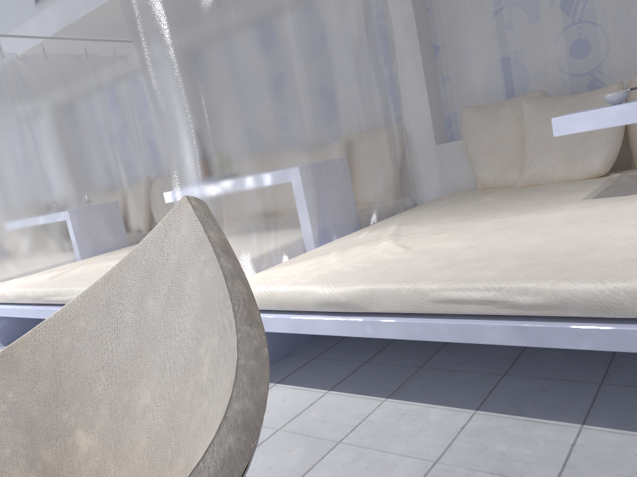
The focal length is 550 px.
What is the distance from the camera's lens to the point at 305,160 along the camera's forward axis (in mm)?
2517

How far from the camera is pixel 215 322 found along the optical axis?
0.83 m

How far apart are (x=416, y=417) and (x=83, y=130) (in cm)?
346

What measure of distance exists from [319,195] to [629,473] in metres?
1.72

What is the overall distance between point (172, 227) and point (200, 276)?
0.54 feet

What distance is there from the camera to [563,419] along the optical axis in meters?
1.42

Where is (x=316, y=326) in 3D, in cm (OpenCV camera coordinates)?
(-1, 27, 170)

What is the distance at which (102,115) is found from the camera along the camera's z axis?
4217mm

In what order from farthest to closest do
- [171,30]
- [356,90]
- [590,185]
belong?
[356,90], [590,185], [171,30]

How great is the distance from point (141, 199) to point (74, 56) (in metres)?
1.15

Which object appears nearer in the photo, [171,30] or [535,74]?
[171,30]

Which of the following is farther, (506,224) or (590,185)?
(590,185)

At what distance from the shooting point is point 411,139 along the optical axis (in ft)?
11.7

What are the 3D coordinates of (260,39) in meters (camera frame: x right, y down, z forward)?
(-0.25, -0.86, 2.39)

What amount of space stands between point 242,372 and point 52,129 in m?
3.76

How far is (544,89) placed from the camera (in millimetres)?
3218

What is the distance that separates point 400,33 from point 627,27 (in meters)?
1.25

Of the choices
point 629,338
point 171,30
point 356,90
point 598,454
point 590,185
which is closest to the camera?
point 629,338

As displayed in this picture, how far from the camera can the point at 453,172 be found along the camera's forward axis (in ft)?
11.4

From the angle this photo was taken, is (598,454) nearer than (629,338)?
No

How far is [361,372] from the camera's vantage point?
1.97 m

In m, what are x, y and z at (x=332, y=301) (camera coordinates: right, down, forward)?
(0.04, 0.19, 1.63)

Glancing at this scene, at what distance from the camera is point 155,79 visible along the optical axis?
201 cm
